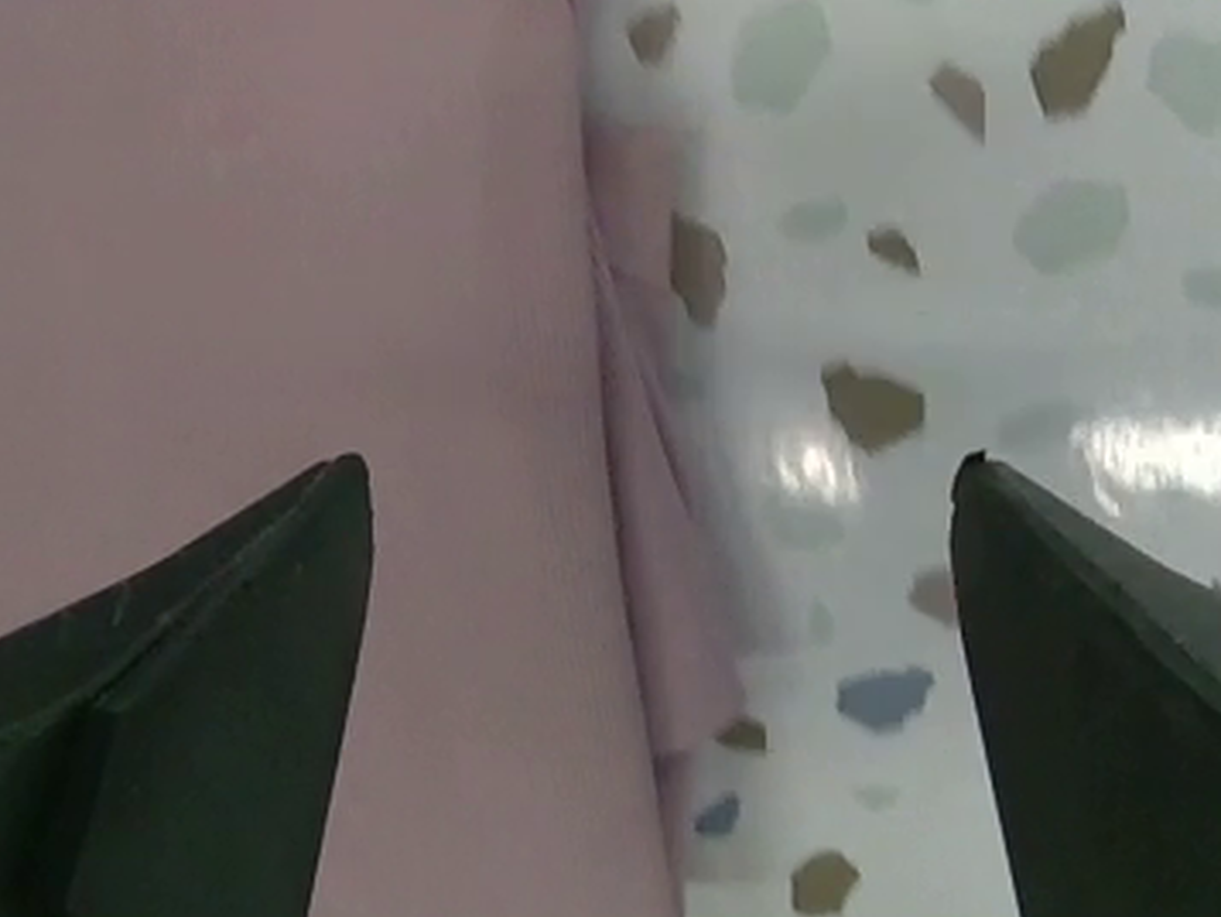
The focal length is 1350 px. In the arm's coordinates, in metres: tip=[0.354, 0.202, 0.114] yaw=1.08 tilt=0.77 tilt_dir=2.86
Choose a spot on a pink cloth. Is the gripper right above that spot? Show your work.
Pink cloth: at (53, 234)
Going straight down, the gripper lands at: (768, 362)
Offset right in the picture ≈ -0.139 m
Offset up in the picture ≈ 0.023 m
Picture right, in the arm's axes = (cos(yaw), sin(yaw)) = (cos(1.08), sin(1.08)) = (0.471, 0.882)
Picture up, in the arm's axes = (-sin(yaw), cos(yaw)) = (-0.882, 0.471)
Move = offset right · picture right + offset up · picture up = -0.139 · (0.471, 0.882) + 0.023 · (-0.882, 0.471) = (-0.086, -0.112) m
Goal = tip + move = (0.354, 0.202) + (-0.086, -0.112) = (0.268, 0.090) m
Distance to move = √((-0.086)² + (-0.112)²) = 0.141 m
Lined up (within 0.02 m)? 0.141 ≥ 0.02, so no
